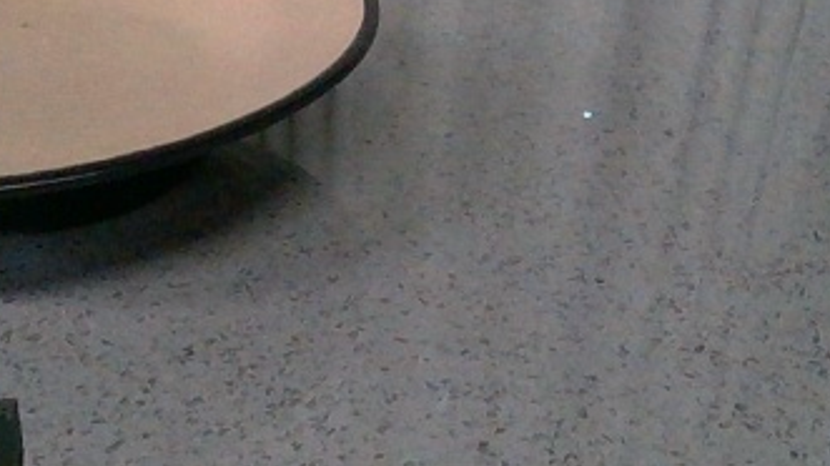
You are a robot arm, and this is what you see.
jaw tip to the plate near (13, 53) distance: 11 in.
